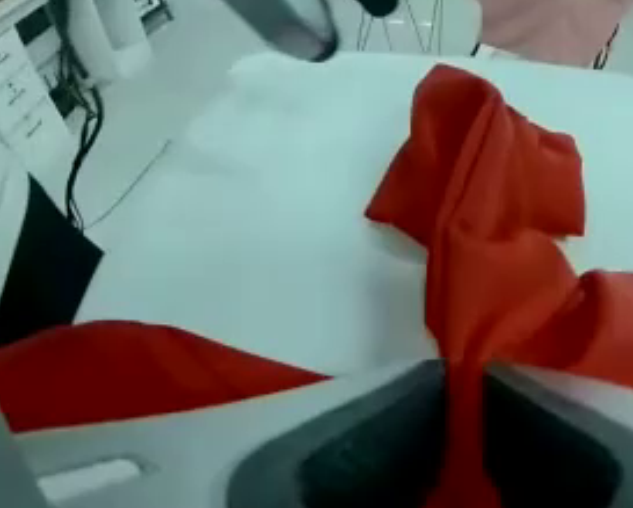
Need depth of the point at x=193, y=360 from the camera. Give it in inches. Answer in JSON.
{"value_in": 7.1}
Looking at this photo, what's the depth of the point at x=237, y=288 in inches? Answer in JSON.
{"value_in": 7.8}
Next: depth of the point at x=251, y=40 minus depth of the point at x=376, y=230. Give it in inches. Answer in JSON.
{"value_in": 81.8}
